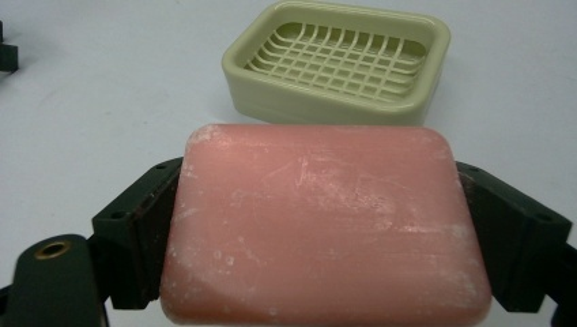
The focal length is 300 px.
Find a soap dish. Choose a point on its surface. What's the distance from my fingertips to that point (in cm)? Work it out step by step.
Where the fingertips would meet: pixel (311, 180), depth ≈ 11.2 cm
Soap dish: pixel (339, 63), depth ≈ 18.9 cm
Forward = object depth − fingertip depth = 18.9 − 11.2 = 7.7 cm
Right of the fingertips ≈ 2.4 cm
Down from the fingertips ≈ -7.1 cm
Straight-line distance = √(forward² + right² + down²) = √(7.7² + 2.4² + (-7.1)²) = 10.7 cm
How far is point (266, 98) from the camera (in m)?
0.172
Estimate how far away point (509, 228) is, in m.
0.067
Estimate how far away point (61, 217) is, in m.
0.174
